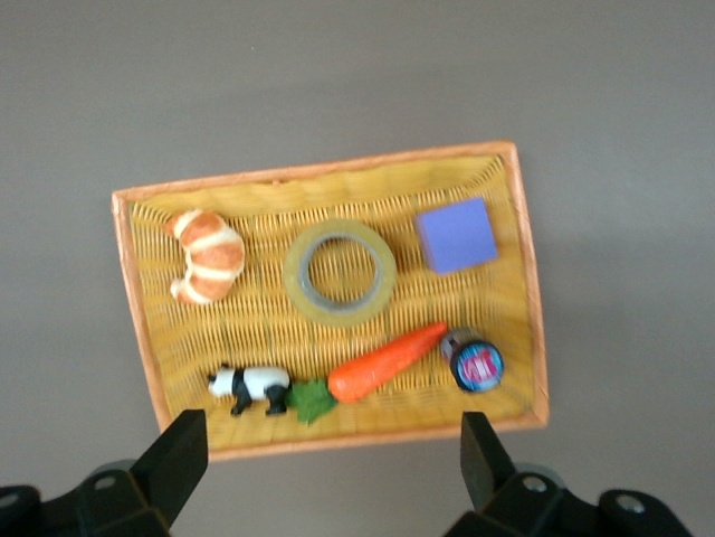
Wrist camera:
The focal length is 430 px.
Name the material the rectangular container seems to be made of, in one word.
Wicker
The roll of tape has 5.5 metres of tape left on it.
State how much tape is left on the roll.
There are 5.5 metres of tape left on the roll.
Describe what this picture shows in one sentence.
A rectangular basket on a plain grey surface holds a toy croissant, a roll of tape, a blue-purple block, a toy panda, a toy carrot and a small container with a black-rimmed lid, with two black gripper fingers at the bottom of the view.
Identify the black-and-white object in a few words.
A toy panda
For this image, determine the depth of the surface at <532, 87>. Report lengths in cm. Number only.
46.3
